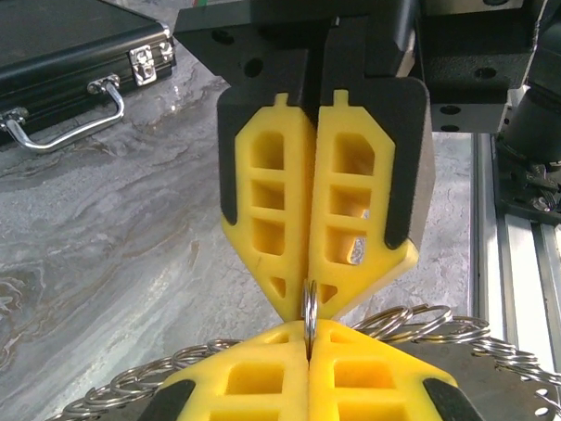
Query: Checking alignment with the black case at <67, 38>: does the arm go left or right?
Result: left
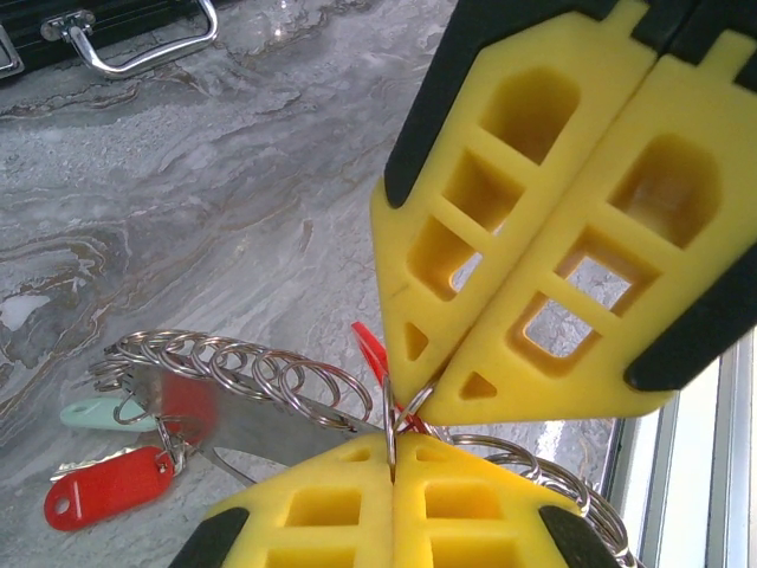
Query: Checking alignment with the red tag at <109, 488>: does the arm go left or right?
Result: left
